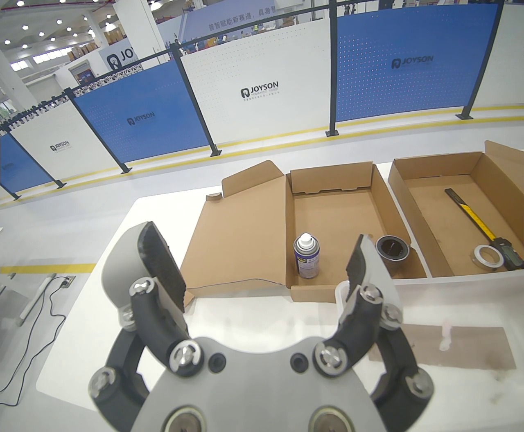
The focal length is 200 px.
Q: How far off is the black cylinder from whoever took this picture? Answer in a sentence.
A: The distance from the camera to the black cylinder is 33.1 cm.
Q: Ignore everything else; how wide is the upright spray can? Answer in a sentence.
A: To grasp the upright spray can, the gripper must open about 4.2 cm.
